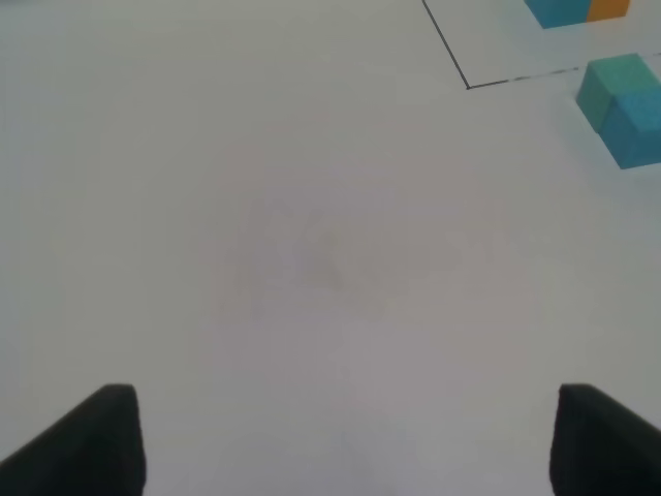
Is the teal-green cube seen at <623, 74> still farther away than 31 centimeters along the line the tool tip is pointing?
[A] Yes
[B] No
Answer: A
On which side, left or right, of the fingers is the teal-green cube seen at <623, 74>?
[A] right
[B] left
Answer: A
